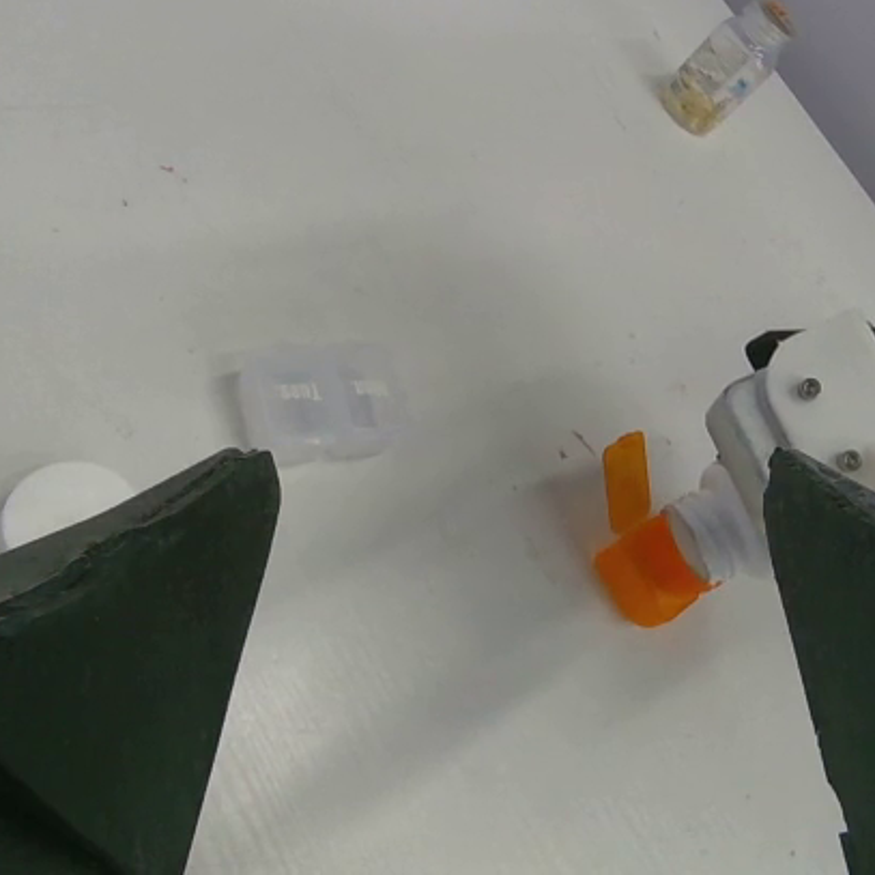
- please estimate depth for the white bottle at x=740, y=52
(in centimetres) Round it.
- 58cm
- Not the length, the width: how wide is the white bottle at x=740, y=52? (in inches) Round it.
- 2in
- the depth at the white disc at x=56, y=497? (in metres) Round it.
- 0.26m
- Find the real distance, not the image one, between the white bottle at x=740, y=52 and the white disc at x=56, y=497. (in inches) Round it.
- 20in
